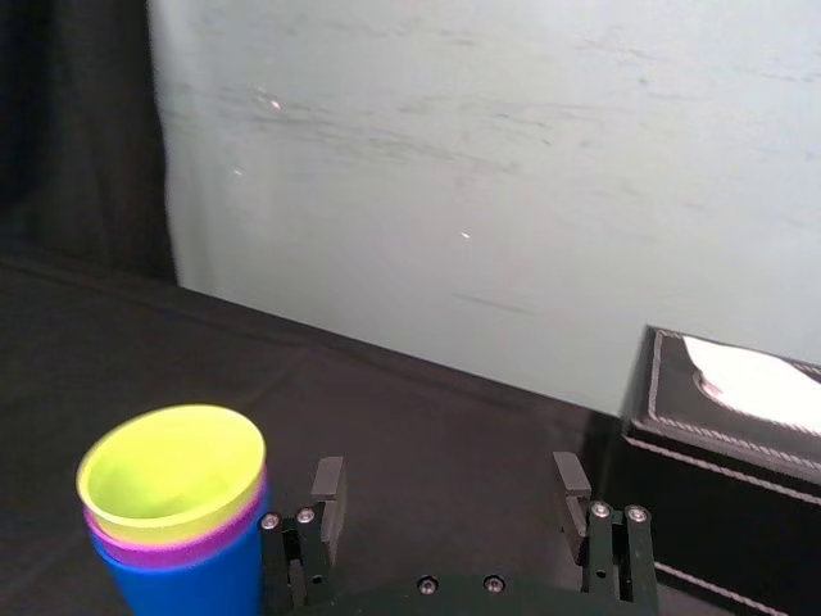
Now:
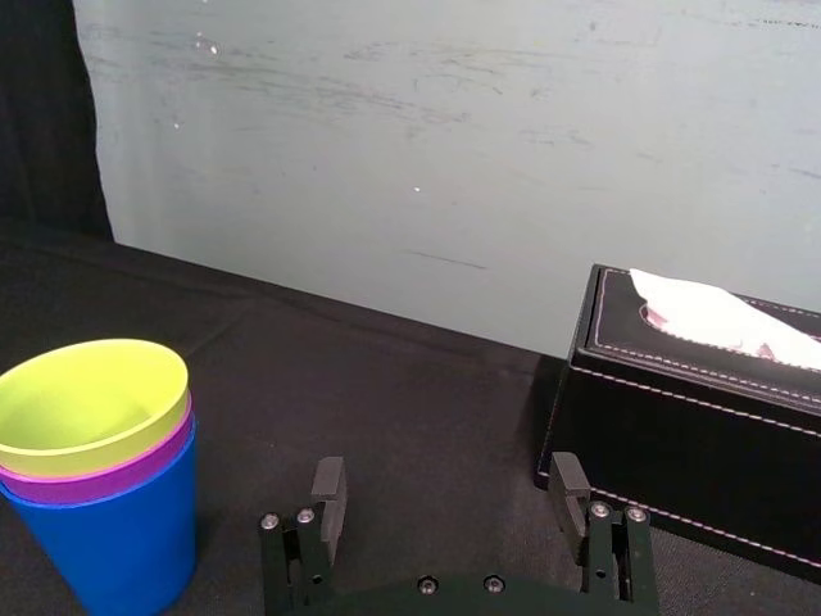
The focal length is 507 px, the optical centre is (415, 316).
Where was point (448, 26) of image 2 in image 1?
[498, 82]
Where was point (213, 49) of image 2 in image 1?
[274, 103]
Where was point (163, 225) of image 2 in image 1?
[221, 264]
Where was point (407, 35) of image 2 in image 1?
[458, 90]
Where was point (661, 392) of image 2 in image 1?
[719, 469]
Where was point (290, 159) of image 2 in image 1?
[343, 205]
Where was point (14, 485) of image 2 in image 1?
[111, 549]
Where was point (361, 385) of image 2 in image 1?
[412, 439]
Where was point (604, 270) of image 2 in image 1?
[658, 333]
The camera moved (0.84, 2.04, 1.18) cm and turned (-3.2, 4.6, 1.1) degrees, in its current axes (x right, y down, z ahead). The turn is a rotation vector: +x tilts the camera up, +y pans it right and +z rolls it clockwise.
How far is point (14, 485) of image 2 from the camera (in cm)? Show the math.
In image 1: (111, 549)
Lens distortion: small
With the camera's turn undone = (111, 549) rotated by (3.2, -4.6, -1.1) degrees = (66, 533)
Disparity in x = 66 - 14 = 52 px
Pixels from centre = 66 - 415 = -349 px
Depth = (focal length × move right - pixels from centre × move ahead) / disparity = (507 × 0.84 - (-349) × 1.18) / 52 = (425.88 - (-411.82)) / 52 = 837.7 / 52 = 16.1 cm
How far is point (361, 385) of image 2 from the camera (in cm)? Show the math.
In image 1: (412, 439)
Lens distortion: small
With the camera's turn undone = (412, 439) rotated by (3.2, -4.6, -1.1) degrees = (374, 410)
Disparity in y = 410 - 385 = 25 px
Pixels from centre = 410 - 316 = 94 px
Depth = (focal length × move down - pixels from centre × move ahead) / disparity = (507 × 2.04 - 94 × 1.18) / 25 = (1034.28 - 110.92) / 25 = 923.36 / 25 = 36.9 cm
